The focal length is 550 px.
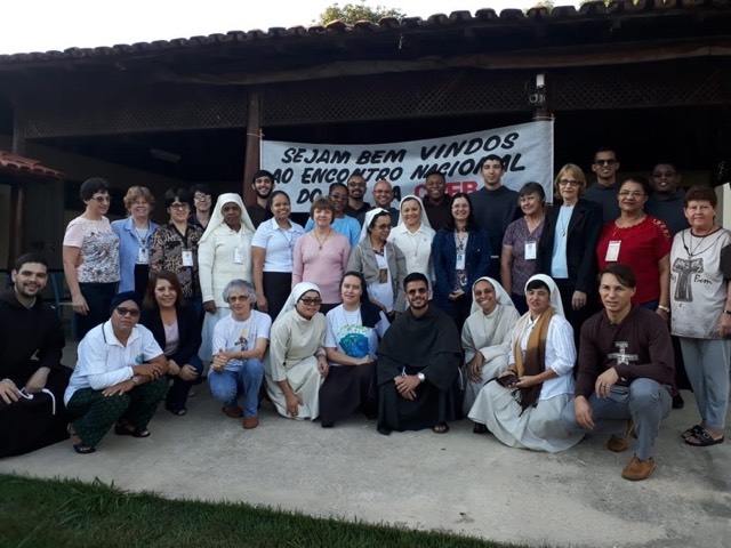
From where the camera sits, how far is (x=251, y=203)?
5973 millimetres

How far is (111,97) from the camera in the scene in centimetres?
663

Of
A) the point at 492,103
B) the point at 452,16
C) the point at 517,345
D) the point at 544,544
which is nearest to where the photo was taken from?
the point at 544,544

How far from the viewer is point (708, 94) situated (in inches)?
202

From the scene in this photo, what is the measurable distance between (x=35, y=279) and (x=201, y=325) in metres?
1.54

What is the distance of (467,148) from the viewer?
576cm

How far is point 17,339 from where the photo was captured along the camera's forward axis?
12.0 feet

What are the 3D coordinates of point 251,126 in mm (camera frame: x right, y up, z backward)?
(-1289, 1677, -6195)

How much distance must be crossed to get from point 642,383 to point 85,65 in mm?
5970

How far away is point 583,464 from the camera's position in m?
3.40

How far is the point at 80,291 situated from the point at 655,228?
14.6ft

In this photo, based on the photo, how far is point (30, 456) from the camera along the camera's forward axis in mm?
3557

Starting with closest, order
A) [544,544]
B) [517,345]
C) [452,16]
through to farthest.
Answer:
[544,544] < [517,345] < [452,16]

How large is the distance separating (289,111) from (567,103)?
116 inches

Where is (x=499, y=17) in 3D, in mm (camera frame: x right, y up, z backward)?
(1150, 2196, -4680)

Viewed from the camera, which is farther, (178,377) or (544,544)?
(178,377)

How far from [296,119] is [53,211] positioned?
428 centimetres

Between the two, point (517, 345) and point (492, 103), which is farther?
point (492, 103)

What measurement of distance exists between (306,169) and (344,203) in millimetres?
997

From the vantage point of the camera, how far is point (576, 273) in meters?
4.21

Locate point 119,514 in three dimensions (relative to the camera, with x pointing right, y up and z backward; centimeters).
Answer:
(-126, -123, -279)

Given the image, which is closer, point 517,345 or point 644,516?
point 644,516

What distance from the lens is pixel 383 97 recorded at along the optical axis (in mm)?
5918
